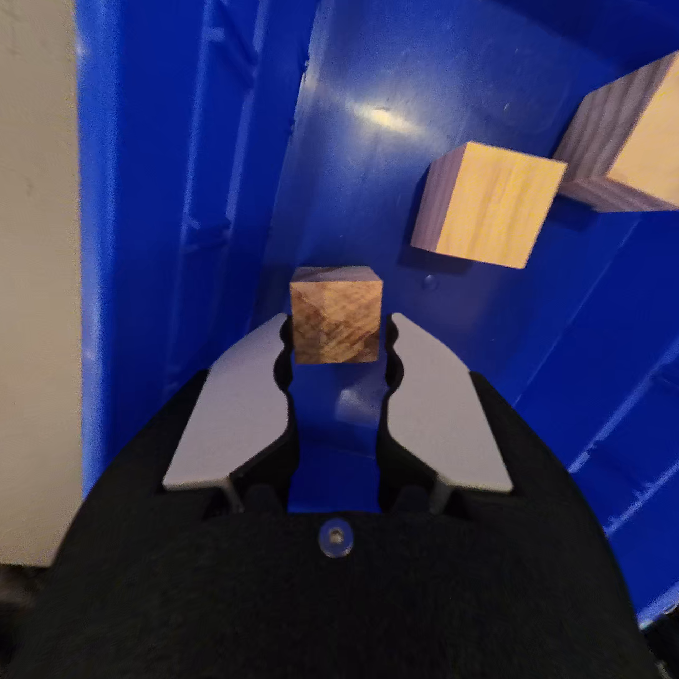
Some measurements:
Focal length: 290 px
Compute the depth of the small dark-grained wooden cube @ (335, 322) in camera coordinates.
~12.6 centimetres
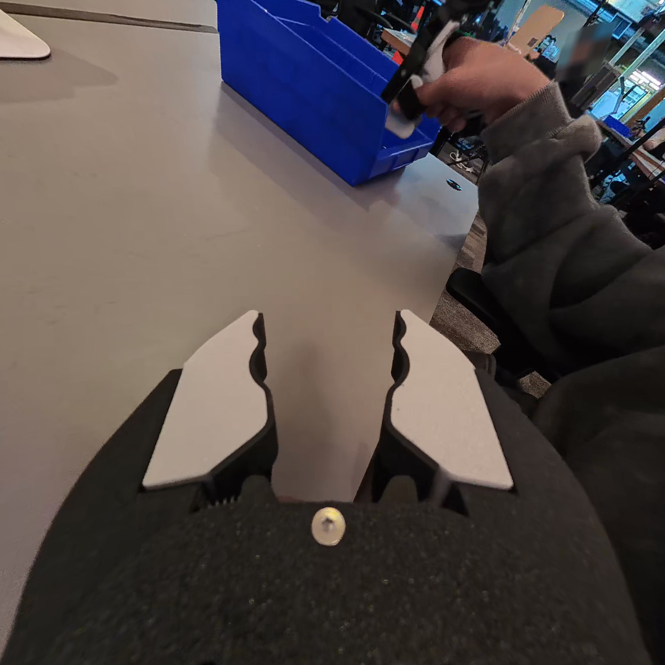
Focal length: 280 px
Compute the depth of the grey table @ (144, 215) in camera coordinates.
~23.1 centimetres
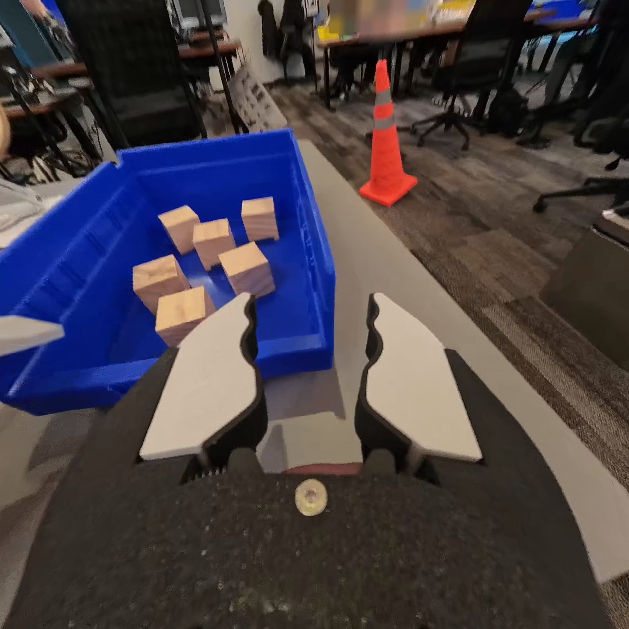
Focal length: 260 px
Compute the depth of the spot at (553, 177) in camera coordinates.
~186.6 centimetres
